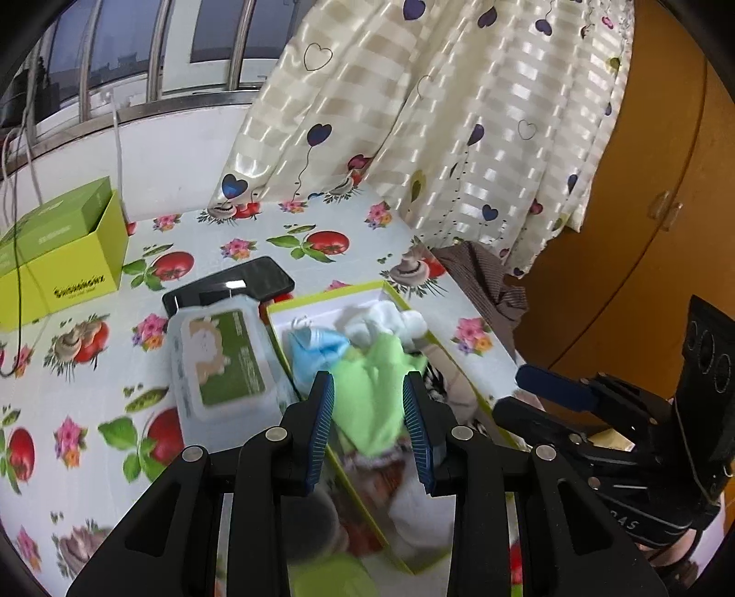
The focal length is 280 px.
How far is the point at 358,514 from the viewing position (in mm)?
187

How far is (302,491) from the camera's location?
6.7 cm

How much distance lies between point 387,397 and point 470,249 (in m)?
0.564

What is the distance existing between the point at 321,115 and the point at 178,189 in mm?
278

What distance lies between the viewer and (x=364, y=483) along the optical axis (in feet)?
0.611

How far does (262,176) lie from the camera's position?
42.3 cm

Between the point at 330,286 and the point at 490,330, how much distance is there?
21.8 cm

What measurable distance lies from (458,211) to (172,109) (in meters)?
0.716

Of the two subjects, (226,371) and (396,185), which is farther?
(396,185)

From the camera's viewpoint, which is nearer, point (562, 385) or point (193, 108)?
point (562, 385)

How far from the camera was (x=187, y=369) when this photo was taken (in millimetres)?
177

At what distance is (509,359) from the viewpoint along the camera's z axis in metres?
0.317

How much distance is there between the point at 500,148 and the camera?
55.9 cm

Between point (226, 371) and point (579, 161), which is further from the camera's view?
point (579, 161)

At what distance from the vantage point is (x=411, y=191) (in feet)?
1.905

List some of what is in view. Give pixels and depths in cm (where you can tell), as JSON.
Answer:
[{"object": "shallow green-rimmed box", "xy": [322, 301], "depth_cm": 31.6}, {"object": "green sock", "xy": [372, 395], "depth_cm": 21.0}, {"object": "lime box", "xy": [60, 271]}, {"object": "white sock", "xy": [391, 322], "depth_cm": 27.3}, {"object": "curtain", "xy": [414, 115], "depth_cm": 44.0}, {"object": "blue sock", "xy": [313, 352], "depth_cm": 21.8}]

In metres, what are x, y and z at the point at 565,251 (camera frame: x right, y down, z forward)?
(0.663, -0.189, 0.754)

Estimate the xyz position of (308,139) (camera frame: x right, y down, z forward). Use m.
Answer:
(-0.092, -0.270, 0.387)
